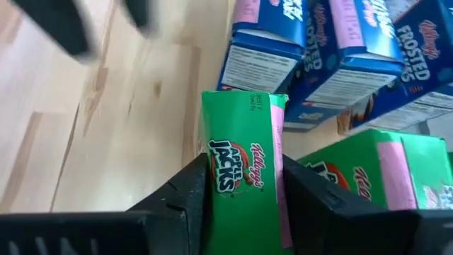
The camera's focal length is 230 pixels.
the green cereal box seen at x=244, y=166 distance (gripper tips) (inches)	0.9
